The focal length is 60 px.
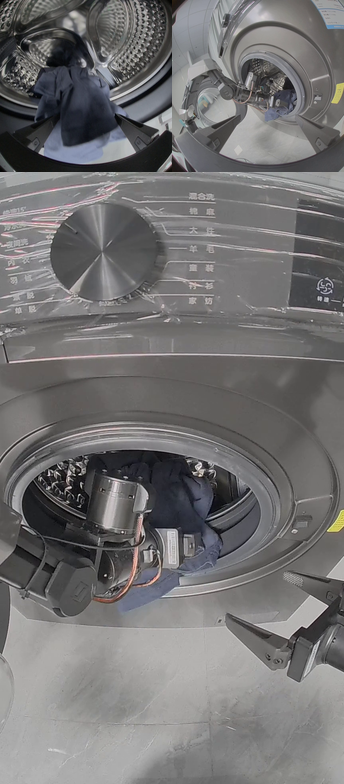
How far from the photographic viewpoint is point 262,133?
0.487m

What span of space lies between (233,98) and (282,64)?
0.617 feet

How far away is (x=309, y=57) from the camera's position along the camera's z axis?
7.3 cm

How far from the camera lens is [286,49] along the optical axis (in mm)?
99

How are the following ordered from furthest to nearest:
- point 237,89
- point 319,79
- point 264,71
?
point 264,71 → point 237,89 → point 319,79

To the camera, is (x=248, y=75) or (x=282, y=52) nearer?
(x=282, y=52)

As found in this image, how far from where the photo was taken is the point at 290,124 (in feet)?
0.787

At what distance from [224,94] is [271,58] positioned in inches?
7.45

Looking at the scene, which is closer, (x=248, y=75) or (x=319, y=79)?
(x=319, y=79)

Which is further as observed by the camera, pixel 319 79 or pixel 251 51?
pixel 251 51

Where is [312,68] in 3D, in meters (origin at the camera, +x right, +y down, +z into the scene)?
(0.102, -0.034, 0.079)

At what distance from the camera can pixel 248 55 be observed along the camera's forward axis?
17.5cm

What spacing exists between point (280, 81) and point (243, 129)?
719 millimetres

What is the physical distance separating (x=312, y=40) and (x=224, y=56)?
0.390 m

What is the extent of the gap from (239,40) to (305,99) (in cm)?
27.4

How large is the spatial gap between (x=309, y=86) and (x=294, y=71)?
52 mm

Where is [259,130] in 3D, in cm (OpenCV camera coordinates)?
(0.6, 47.5, 53.1)

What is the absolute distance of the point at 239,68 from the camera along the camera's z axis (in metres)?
0.262

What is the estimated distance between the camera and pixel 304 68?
0.093m

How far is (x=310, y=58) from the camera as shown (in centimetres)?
7.3

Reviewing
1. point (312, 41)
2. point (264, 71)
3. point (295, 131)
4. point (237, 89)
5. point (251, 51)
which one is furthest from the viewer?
point (264, 71)

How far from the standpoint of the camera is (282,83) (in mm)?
511

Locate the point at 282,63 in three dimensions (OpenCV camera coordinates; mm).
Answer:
(52, -50, 116)
